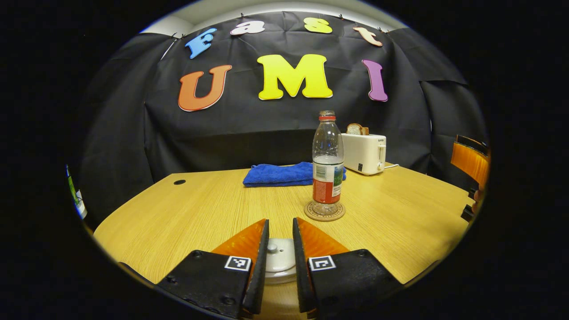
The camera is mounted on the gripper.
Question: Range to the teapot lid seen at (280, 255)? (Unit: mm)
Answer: 89

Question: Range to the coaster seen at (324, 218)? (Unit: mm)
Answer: 237

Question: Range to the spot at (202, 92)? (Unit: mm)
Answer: 512

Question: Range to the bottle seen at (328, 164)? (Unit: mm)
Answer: 220

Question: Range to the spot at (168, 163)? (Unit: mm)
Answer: 563

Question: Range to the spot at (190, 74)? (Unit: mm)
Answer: 487

